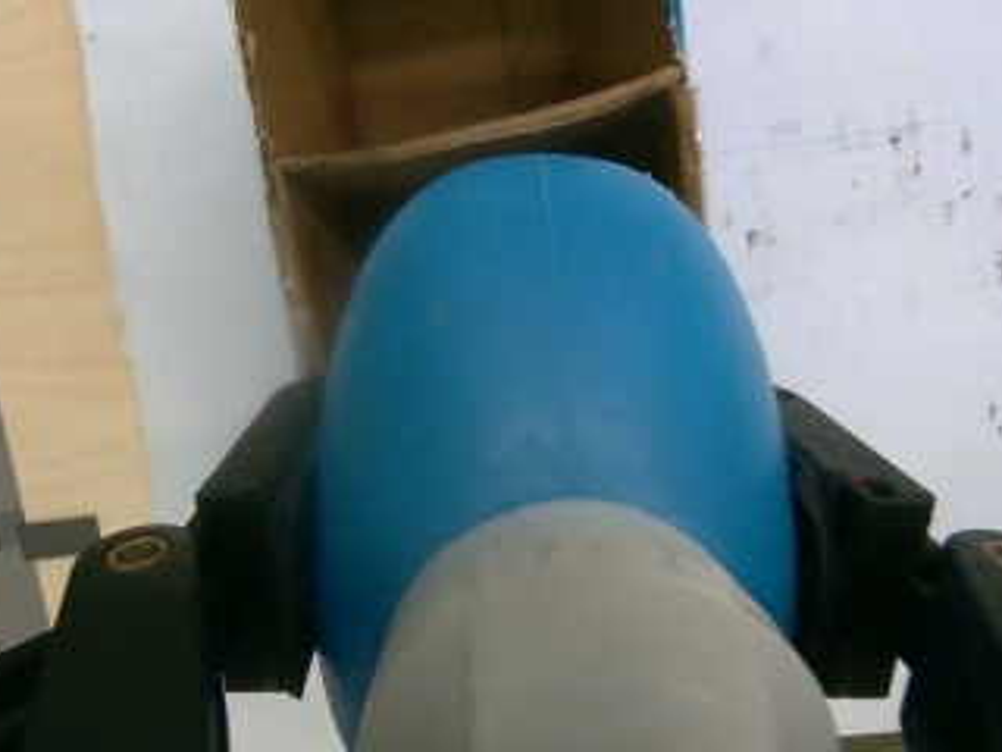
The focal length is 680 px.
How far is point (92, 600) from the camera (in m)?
0.062
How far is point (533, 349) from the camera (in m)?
0.075
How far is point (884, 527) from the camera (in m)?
0.072
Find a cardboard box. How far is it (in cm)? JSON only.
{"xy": [405, 86], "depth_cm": 31.2}
